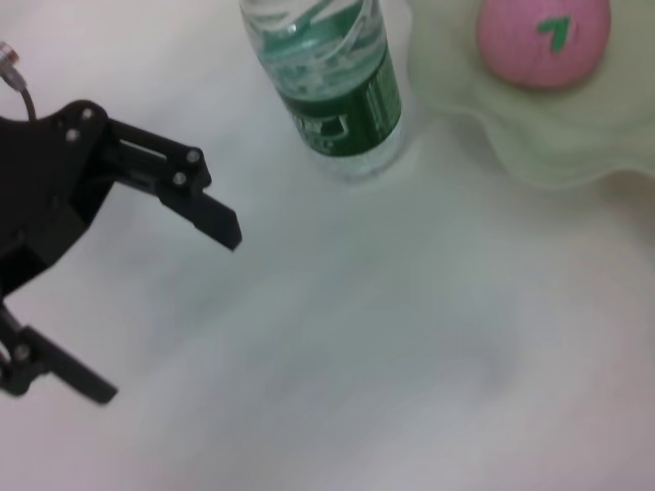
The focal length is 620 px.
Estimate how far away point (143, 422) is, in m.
0.33
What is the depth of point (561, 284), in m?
0.31
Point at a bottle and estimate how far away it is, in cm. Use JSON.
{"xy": [321, 50], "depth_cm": 25.7}
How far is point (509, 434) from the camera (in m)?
0.29
